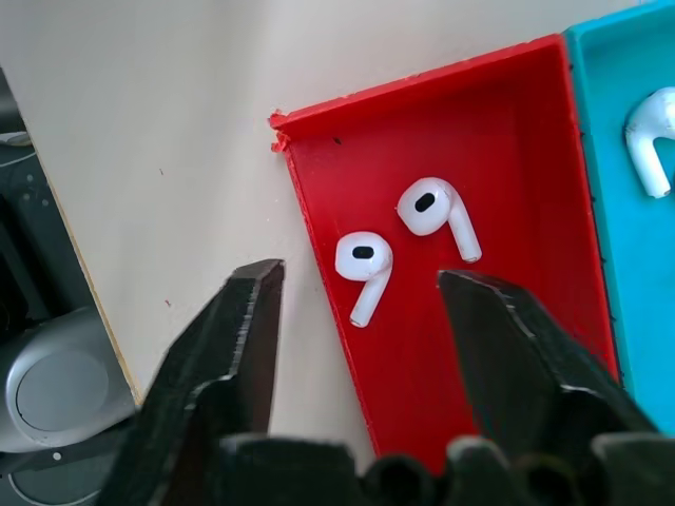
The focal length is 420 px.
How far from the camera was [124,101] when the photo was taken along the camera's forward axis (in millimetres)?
127

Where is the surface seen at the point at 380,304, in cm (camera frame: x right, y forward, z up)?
(1.5, 13.3, -1.6)

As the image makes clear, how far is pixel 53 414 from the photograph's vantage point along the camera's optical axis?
0.28 meters

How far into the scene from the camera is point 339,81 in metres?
0.12

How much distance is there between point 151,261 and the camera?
0.14m

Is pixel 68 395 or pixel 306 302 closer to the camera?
pixel 306 302

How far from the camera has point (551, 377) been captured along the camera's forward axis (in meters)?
0.06

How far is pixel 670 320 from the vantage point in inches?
5.15

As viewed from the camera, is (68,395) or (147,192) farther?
(68,395)

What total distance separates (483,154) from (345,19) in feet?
0.19

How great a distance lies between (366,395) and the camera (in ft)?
0.44

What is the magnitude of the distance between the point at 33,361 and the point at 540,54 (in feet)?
1.08

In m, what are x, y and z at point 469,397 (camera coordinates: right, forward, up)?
(0.030, 0.091, -0.032)

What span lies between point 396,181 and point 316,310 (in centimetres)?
4.8

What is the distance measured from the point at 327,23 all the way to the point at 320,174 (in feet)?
0.14

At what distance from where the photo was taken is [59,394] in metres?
0.28

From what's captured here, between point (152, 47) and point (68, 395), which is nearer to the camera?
point (152, 47)

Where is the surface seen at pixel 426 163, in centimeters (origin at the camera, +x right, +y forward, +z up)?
(2.8, 12.5, 2.7)

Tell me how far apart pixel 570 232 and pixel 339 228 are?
0.213ft

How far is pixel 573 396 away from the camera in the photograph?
0.200 feet

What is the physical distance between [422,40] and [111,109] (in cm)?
9.7
